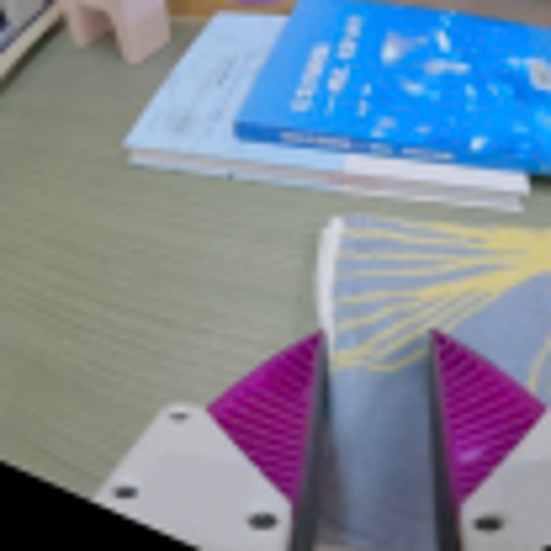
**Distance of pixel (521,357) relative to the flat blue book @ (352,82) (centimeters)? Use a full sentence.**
The flat blue book @ (352,82) and pixel (521,357) sit about 19.4 centimetres from each other.

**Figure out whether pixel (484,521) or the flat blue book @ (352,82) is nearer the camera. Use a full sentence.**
In the comparison between the flat blue book @ (352,82) and pixel (484,521), the closer to the camera is pixel (484,521).

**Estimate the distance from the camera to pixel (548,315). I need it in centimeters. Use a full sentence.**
The estimated depth of pixel (548,315) from the camera is 19.2 centimetres.

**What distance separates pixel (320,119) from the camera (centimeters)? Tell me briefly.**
Looking through the camera, pixel (320,119) is about 25.5 centimetres away.

